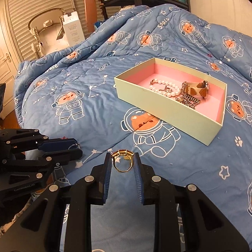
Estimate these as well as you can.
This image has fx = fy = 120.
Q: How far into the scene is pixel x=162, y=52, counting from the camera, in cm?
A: 38.6 cm or so.
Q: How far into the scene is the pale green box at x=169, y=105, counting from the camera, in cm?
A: 16.2 cm or so.
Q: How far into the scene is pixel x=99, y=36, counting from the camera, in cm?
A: 41.3 cm or so.
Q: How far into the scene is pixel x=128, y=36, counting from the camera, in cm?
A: 38.3 cm or so.
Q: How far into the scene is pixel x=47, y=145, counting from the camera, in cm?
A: 13.9 cm or so.
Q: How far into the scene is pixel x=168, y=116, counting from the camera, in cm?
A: 17.8 cm or so.
